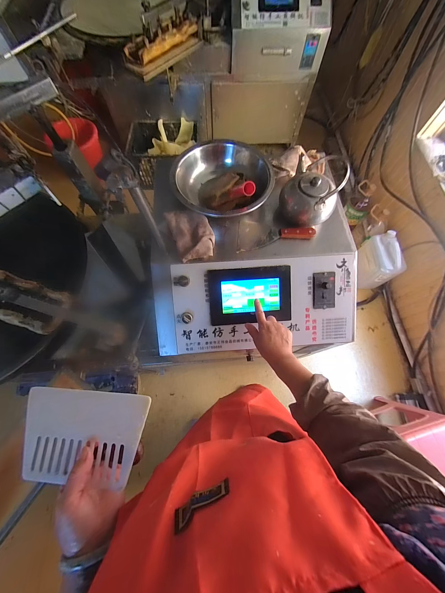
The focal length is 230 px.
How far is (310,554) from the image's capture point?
158 millimetres

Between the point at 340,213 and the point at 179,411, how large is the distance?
3.810 ft

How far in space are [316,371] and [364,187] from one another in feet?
3.78

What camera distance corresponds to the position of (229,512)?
0.19 meters

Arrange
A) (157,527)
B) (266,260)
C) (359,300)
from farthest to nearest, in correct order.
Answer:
(359,300) → (266,260) → (157,527)

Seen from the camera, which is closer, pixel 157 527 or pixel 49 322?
pixel 157 527

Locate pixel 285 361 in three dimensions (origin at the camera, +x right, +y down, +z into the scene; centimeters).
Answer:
(12.8, 13.3, 46.3)

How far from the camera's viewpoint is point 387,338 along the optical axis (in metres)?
1.34

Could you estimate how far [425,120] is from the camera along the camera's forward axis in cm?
121.5

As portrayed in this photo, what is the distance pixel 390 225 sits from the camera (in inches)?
55.64

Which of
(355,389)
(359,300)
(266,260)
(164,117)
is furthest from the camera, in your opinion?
(164,117)

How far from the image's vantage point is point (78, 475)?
27.3 cm

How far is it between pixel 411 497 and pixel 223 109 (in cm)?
204.9

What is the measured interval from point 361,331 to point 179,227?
4.166 ft

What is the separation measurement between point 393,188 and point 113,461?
1.88 metres

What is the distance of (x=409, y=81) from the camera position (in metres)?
1.31

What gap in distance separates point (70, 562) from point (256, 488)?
0.769 ft

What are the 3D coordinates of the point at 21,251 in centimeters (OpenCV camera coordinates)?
(-65.7, -14.7, 74.2)

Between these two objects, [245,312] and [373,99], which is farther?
[373,99]

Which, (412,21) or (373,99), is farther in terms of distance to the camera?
(373,99)

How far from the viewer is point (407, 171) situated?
4.350 ft

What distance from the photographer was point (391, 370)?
1.28 meters

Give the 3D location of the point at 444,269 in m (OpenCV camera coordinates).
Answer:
(1.088, -0.130, 1.111)
